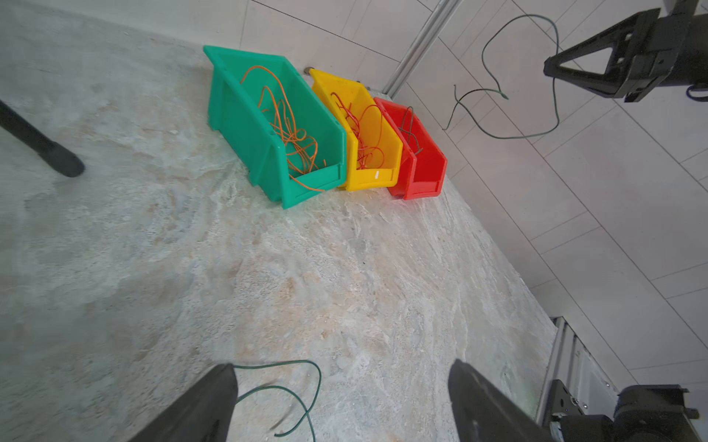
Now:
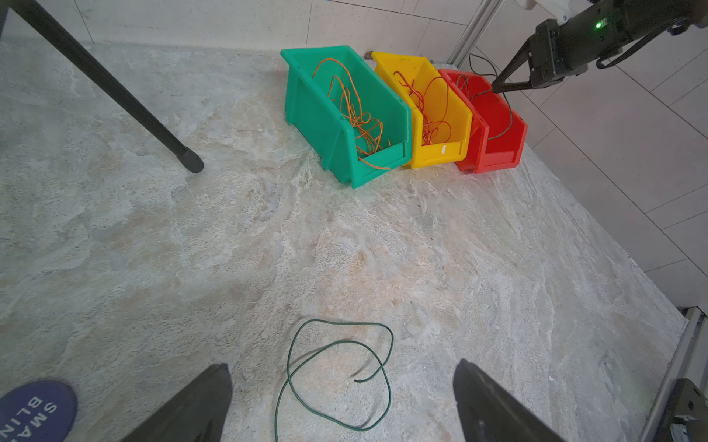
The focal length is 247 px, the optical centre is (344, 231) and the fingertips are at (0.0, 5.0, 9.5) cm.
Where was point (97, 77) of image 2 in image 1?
out of view
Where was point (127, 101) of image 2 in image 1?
out of view
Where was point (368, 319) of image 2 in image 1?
[294, 357]
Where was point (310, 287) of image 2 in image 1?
[226, 324]
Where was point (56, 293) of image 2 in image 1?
out of view
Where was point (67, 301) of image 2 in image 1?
out of view
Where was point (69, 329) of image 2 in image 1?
out of view
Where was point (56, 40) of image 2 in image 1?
out of view
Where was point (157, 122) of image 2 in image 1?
[1, 105]
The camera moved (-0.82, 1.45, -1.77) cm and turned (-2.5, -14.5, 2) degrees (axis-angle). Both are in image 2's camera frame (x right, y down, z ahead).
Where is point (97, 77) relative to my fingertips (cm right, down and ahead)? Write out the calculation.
Match in image 1: out of view, so can't triangulate
Depth ≈ 18.5 cm
Right of the camera ≈ -18.4 cm
Down from the camera ≈ -10.9 cm
From the fingertips = (right, down, depth) - fingertips = (-18.4, -10.9, 18.5) - (0.0, 5.0, 9.5) = (-18.4, -15.9, 9.0) cm
Between the fingers? no
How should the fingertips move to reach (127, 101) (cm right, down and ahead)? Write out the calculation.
Match in image 1: out of view, so can't triangulate
Depth ≈ 20.5 cm
Right of the camera ≈ -18.0 cm
Down from the camera ≈ -10.2 cm
From the fingertips = (right, down, depth) - fingertips = (-18.0, -10.2, 20.5) - (0.0, 5.0, 9.5) = (-18.0, -15.2, 11.0) cm
Between the fingers? no
